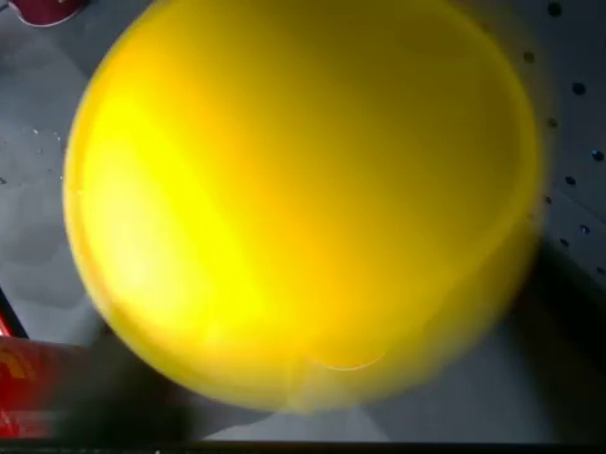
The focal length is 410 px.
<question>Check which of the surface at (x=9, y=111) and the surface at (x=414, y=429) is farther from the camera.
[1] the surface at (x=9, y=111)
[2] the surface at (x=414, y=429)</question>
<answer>1</answer>
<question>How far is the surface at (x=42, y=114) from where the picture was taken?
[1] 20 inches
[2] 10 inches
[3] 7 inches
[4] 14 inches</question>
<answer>4</answer>
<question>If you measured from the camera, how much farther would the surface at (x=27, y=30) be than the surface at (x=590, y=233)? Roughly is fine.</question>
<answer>6 inches</answer>
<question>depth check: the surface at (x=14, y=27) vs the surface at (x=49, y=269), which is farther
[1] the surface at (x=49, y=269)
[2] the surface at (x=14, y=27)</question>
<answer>2</answer>
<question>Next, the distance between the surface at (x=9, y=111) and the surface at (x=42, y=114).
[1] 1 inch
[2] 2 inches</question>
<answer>1</answer>
